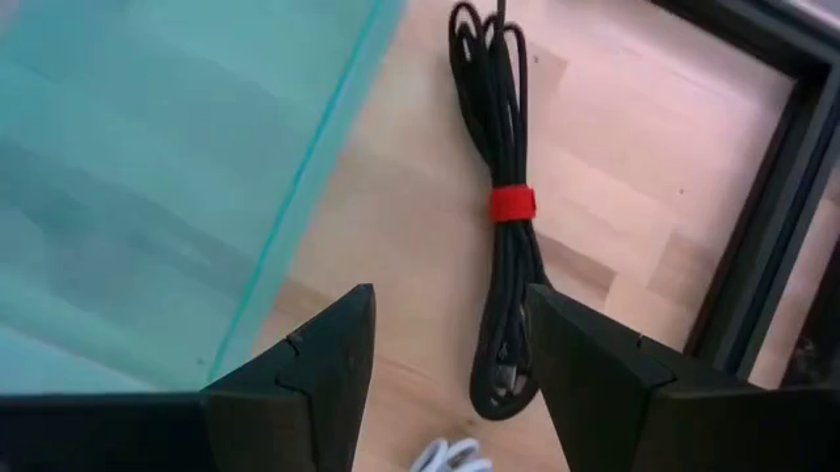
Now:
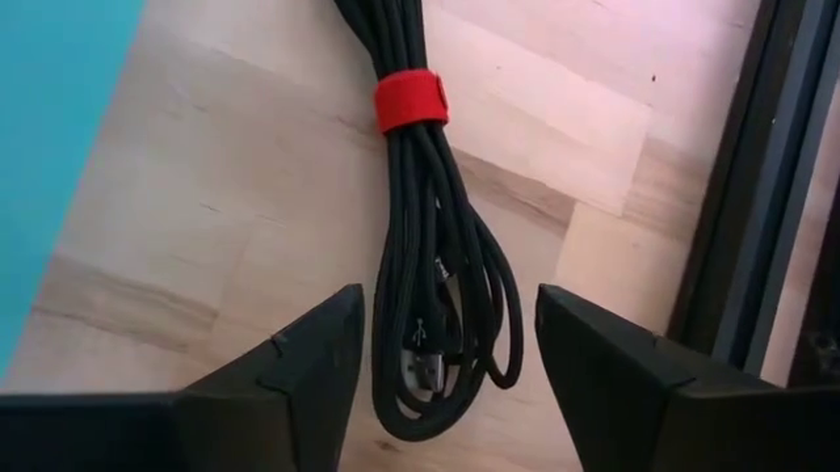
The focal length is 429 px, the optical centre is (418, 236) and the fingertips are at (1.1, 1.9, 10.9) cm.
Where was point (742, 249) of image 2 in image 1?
[732, 322]
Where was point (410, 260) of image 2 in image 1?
[505, 308]
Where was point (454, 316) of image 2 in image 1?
[525, 343]
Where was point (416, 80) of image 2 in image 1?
[518, 192]
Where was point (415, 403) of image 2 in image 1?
[495, 396]
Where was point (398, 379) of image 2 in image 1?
[489, 381]
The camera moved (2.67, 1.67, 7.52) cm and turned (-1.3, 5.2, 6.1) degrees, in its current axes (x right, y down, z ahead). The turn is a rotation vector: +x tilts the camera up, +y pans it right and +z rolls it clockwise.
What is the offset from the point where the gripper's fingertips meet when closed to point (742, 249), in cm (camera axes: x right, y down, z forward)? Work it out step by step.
In image 1: (732, 322)
Lens distortion: small
Corrected for the turn = (732, 322) rotated by (1.3, -5.2, -6.1) degrees = (681, 277)
Parallax in x = 681 − 742 = -61 px
Pixels from centre = 681 − 418 = 263 px
Depth = (focal length × move right − pixels from centre × move ahead) ÷ parallax = (429 × 2.67 − 263 × 7.52) ÷ (-61) = (1145.43 − 1977.76) ÷ (-61) = -832.33 ÷ (-61) = 13.6 cm
Right of the camera = (x − centre x) × depth ÷ focal length = (742 − 418) × 13.6 ÷ 429 = 10.3 cm
Down from the camera = (y − centre y) × depth ÷ focal length = (249 − 236) × 13.6 ÷ 429 = 0.4 cm
From the fingertips = (right, down, depth) − fingertips = (10.3, 0.4, 13.6) − (1.1, 1.9, 10.9) = (9.2, -1.5, 2.7) cm
Between the fingers? no
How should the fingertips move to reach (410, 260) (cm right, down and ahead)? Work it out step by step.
In image 1: (505, 308)
Lens distortion: small
Corrected for the turn = (505, 308) rotated by (1.3, -5.2, -6.1) degrees = (471, 290)
Parallax in x = 471 − 410 = 61 px
Pixels from centre = 471 − 418 = 53 px
Depth = (focal length × move right − pixels from centre × move ahead) ÷ parallax = (429 × 2.67 − 53 × 7.52) ÷ 61 = (1145.43 − 398.56) ÷ 61 = 746.87 ÷ 61 = 12.2 cm
Right of the camera = (x − centre x) × depth ÷ focal length = (410 − 418) × 12.2 ÷ 429 = -0.2 cm
Down from the camera = (y − centre y) × depth ÷ focal length = (260 − 236) × 12.2 ÷ 429 = 0.7 cm
From the fingertips = (right, down, depth) − fingertips = (-0.2, 0.7, 12.2) − (1.1, 1.9, 10.9) = (-1.3, -1.2, 1.3) cm
Between the fingers? no
